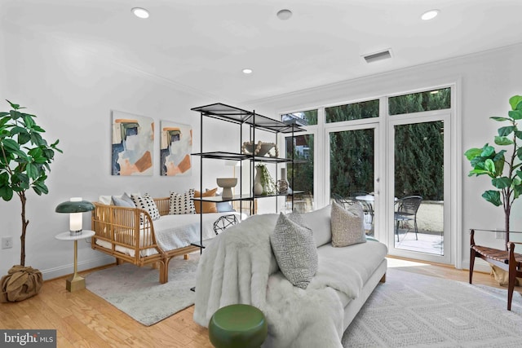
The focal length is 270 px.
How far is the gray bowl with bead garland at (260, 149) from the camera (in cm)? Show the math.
Edge pixels: (241, 146), (278, 150)
True size ≈ 37.6 cm
Apparent size = √((278 - 241)² + (150 - 146)²) = 37 px
Depth = focal length · true size / apparent size = 270 · 37.6 / 37 = 274.4 cm
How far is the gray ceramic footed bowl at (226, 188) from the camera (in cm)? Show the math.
Edge pixels: (226, 177), (226, 199)
True size ≈ 20.8 cm
Apparent size = 199 - 177 = 22 px
Depth = focal length · true size / apparent size = 270 · 20.8 / 22 = 255.3 cm
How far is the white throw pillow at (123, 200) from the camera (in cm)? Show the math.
Edge pixels: (111, 199), (133, 201)
True size ≈ 26.9 cm
Apparent size = √((133 - 111)² + (201 - 199)²) = 22 px
Depth = focal length · true size / apparent size = 270 · 26.9 / 22 = 330.1 cm
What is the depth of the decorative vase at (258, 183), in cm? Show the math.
Edge pixels: (258, 167), (258, 195)
True size ≈ 29.1 cm
Apparent size = 195 - 167 = 28 px
Depth = focal length · true size / apparent size = 270 · 29.1 / 28 = 280.6 cm
